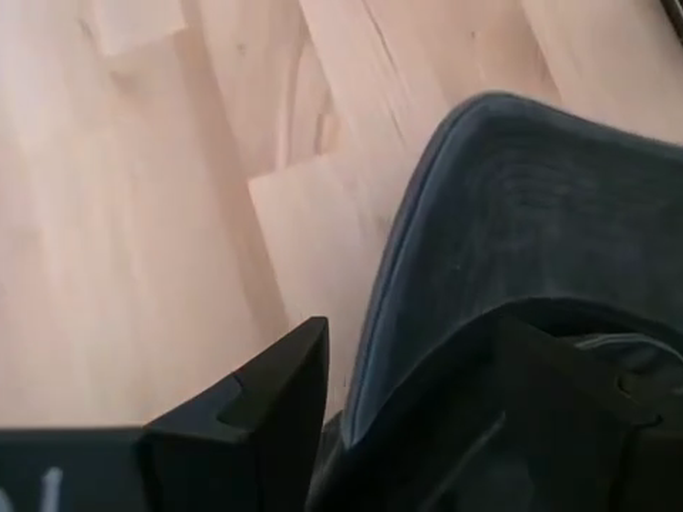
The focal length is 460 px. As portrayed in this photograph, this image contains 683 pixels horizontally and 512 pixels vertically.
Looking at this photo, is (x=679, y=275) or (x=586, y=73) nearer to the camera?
(x=679, y=275)

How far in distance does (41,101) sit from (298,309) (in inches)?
6.32

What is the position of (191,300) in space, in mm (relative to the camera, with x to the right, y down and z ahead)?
(-65, 20, 206)

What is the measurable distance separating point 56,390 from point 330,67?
0.621 feet

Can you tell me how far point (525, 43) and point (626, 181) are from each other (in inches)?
3.21

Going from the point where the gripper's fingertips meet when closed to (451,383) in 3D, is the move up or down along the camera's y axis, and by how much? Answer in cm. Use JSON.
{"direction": "down", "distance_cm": 2.9}

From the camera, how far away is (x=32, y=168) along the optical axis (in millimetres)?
225

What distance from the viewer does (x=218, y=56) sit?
22.3cm

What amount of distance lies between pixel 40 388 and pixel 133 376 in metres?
0.041

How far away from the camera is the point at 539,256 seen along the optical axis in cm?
18.3

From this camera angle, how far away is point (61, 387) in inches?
8.13

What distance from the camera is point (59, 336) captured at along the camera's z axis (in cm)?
21.1

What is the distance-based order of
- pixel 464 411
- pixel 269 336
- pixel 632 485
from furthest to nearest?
pixel 269 336 → pixel 464 411 → pixel 632 485

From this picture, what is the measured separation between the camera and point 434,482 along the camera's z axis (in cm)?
17.3

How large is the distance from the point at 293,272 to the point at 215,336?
0.043m

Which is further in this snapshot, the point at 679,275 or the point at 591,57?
the point at 591,57

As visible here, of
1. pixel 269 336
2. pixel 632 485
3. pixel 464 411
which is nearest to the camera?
pixel 632 485

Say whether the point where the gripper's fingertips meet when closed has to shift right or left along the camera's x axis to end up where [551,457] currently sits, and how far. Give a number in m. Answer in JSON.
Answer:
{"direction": "right", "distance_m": 0.019}

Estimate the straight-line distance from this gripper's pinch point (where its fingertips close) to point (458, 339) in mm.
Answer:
75

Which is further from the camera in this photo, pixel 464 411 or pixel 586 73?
pixel 586 73

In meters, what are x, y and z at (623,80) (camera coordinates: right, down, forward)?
(0.129, -0.081, 0.202)

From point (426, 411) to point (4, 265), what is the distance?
0.198 m

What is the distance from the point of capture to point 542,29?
21.0cm

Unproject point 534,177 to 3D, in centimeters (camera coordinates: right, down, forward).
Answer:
(7.6, -3.1, 17.6)

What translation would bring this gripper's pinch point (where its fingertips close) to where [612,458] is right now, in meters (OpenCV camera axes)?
(0.019, 0.008, -0.049)

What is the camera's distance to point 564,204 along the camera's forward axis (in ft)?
0.592

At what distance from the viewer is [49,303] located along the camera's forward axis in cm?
21.4
